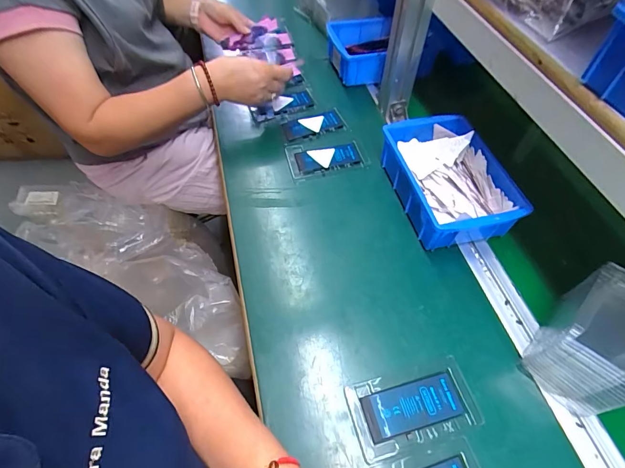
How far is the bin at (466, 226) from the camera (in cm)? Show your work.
Edges: (422, 117), (484, 239)
True size: about 19.9 cm
Size in pixels = sqrt((484 - 422)^2 + (239 - 117)^2) = 137 px
Focal length: about 360 px
Distance = focal length * true size / size in pixels = 360 * 19.9 / 137 = 52.3 cm
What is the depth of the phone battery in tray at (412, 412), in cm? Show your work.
Edges: (366, 422), (458, 391)
True size: about 10.2 cm
Size in pixels = sqrt((458 - 366)^2 + (422 - 391)^2) = 97 px
Distance = focal length * true size / size in pixels = 360 * 10.2 / 97 = 37.9 cm
